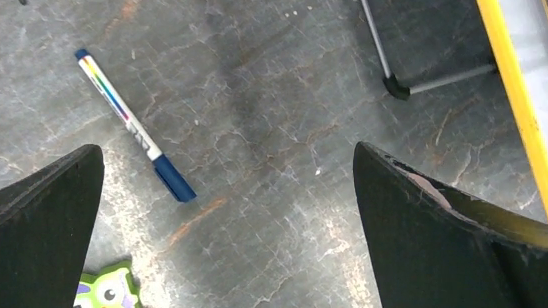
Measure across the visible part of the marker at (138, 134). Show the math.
Real size ≈ 14.1 cm
Endpoints: (76, 52), (188, 200)
Apparent size = √((188 − 76)² + (200 − 52)²) = 186 px
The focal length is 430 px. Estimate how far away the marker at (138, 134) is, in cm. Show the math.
Distance from the camera = focal length × real size / apparent size = 430 × 14.1 / 186 = 32.6 cm
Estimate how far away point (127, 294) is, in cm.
30.7
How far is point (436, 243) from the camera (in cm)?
8.9
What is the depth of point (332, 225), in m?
0.352
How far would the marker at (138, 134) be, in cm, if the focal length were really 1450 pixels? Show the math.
Distance from the camera = focal length × real size / apparent size = 1450 × 14.1 / 186 = 109.9 cm
